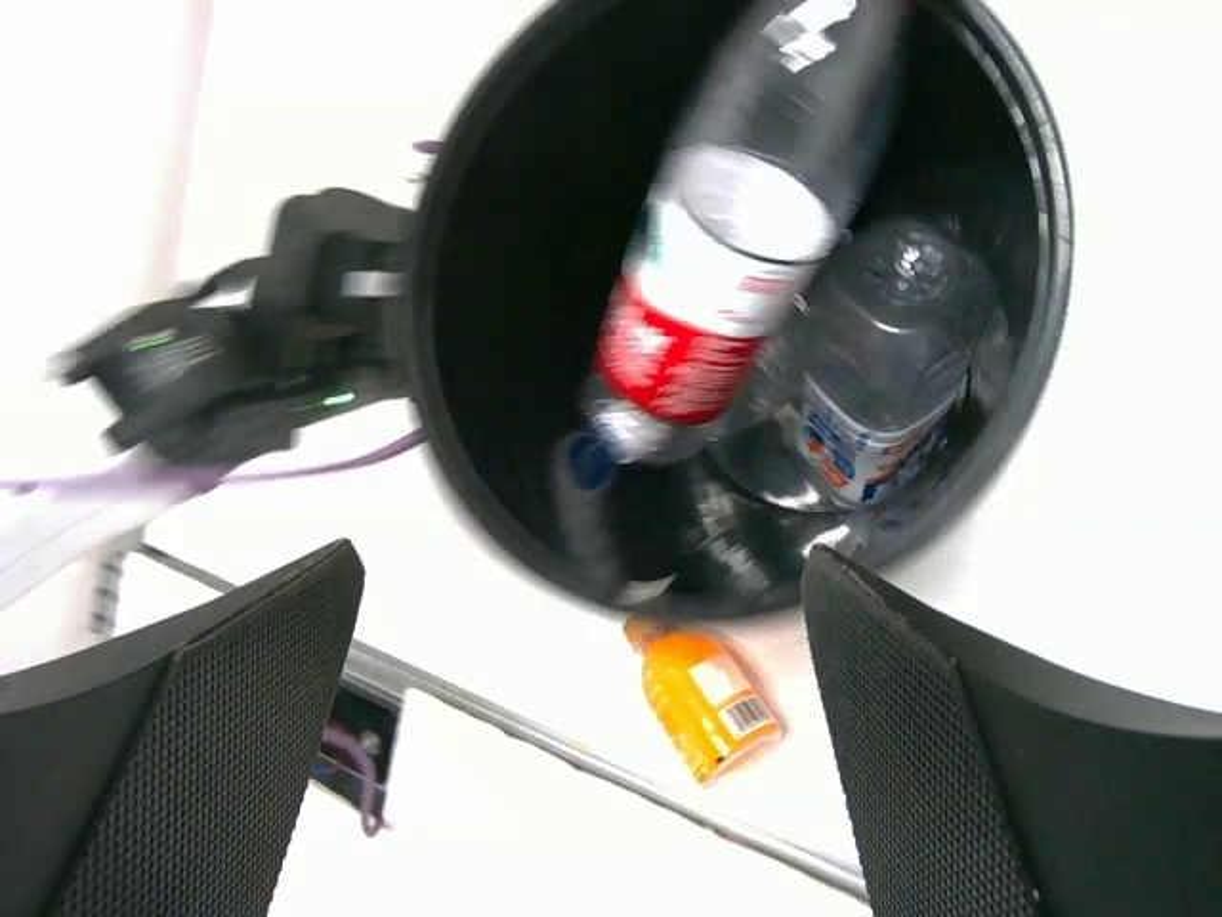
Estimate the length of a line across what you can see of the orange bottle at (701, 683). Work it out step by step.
Physical size ~ 6.7 cm
Endpoints: (654, 713), (742, 659)
Size in the image = sqrt((742 - 654)**2 + (713 - 659)**2) = 103 px
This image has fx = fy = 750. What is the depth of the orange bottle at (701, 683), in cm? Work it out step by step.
Depth = focal length * physical size / size in the image = 750 * 6.7 / 103 = 48.8 cm
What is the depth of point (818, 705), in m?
0.488
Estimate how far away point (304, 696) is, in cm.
12.3
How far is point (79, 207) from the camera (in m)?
0.698
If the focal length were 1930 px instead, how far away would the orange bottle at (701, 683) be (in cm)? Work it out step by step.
Depth = focal length * physical size / size in the image = 1930 * 6.7 / 103 = 125.5 cm
